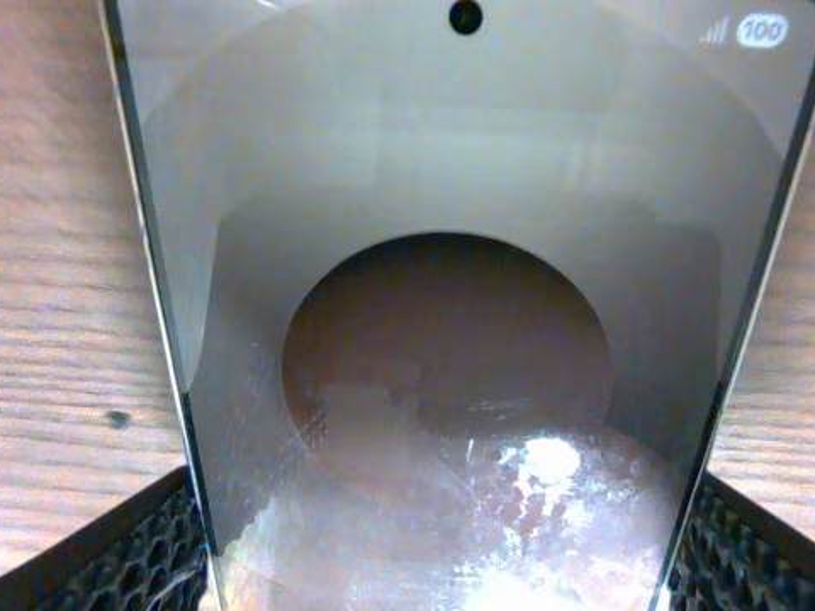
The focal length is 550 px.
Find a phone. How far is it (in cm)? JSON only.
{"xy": [466, 185], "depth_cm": 7.7}
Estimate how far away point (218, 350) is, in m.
0.086
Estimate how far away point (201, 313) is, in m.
0.084
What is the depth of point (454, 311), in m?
0.084
